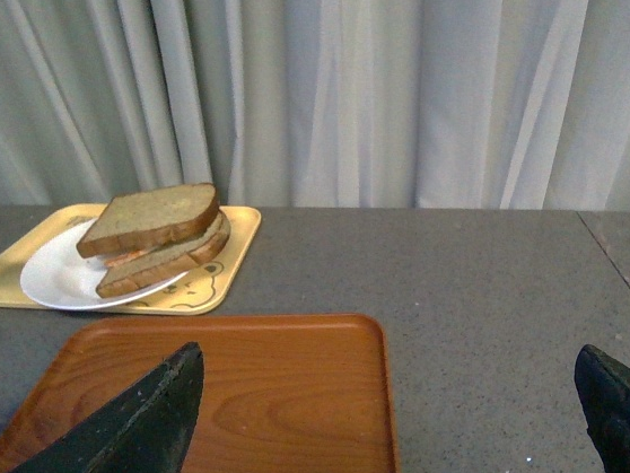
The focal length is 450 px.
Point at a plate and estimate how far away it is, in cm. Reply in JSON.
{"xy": [60, 279], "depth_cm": 52.0}
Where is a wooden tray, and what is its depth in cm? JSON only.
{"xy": [296, 443], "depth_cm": 34.8}
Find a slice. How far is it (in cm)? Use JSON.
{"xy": [175, 259], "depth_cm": 46.3}
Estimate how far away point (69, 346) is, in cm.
43.6
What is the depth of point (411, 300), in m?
0.49
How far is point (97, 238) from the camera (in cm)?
47.7
